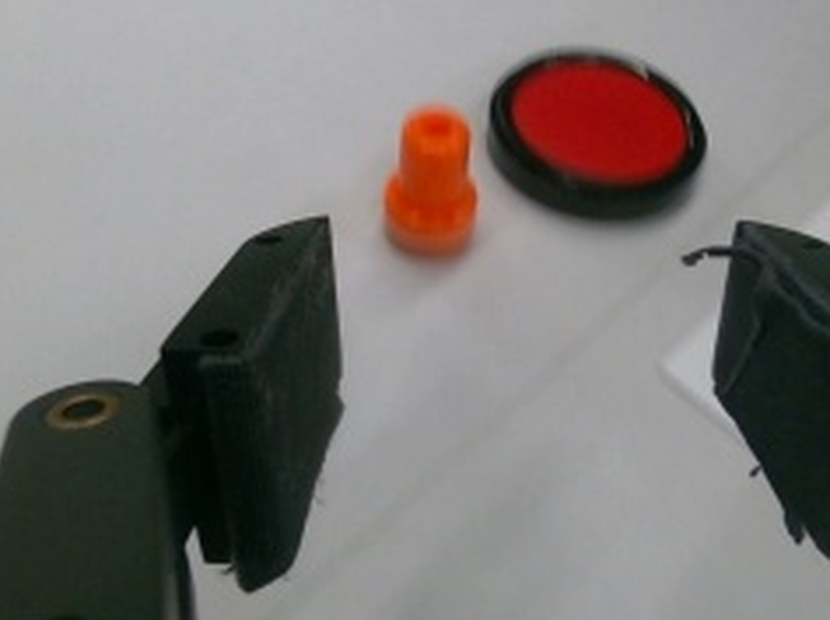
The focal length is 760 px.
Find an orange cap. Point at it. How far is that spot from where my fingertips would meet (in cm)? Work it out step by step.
Where the fingertips would meet: pixel (513, 317), depth ~ 10.8 cm
Orange cap: pixel (432, 187), depth ~ 20.0 cm
Forward = object depth - fingertip depth = 20.0 - 10.8 = 9.2 cm
Right of the fingertips ~ -1.7 cm
Down from the fingertips ~ -3.8 cm
Distance = sqrt(forward**2 + right**2 + down**2) = sqrt(9.2**2 + (-1.7)**2 + (-3.8)**2) = 10.1 cm
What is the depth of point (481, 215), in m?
0.224
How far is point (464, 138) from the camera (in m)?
0.198
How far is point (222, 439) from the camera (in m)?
0.080
